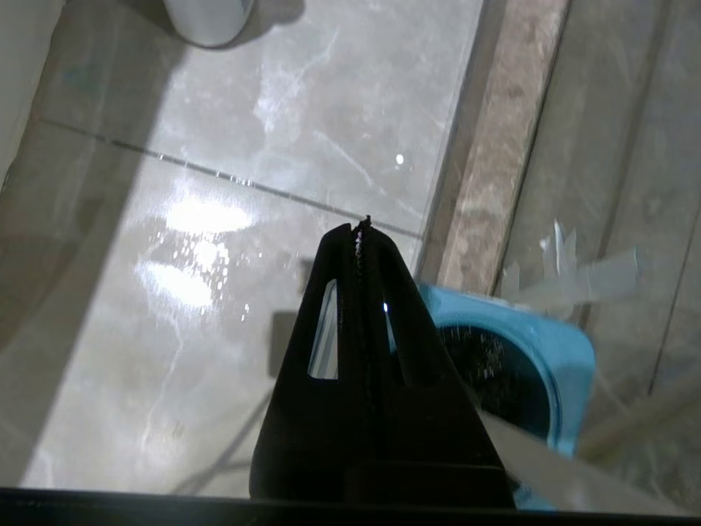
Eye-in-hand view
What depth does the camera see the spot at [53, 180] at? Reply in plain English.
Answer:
That's 28.8 cm.
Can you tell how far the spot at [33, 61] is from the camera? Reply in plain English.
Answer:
29.3 cm from the camera.
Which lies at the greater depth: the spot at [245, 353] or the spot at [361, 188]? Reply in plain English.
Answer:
The farther one is the spot at [361, 188].
